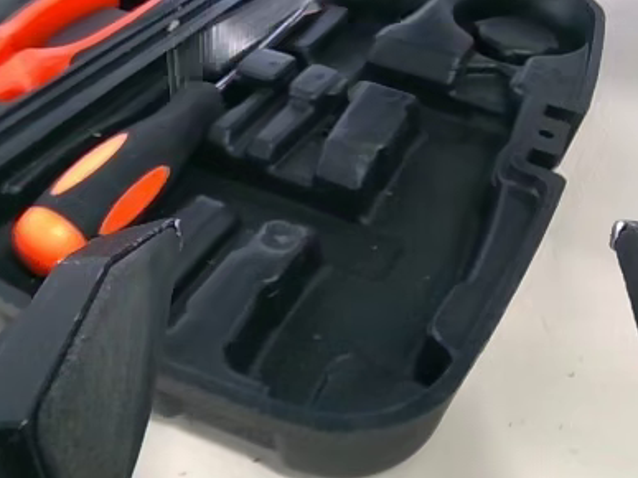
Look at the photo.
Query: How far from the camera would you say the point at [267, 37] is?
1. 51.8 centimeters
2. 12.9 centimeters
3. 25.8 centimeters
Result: 3.
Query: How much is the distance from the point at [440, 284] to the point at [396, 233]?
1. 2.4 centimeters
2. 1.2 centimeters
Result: 1.
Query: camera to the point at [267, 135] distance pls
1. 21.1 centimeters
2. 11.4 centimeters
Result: 1.
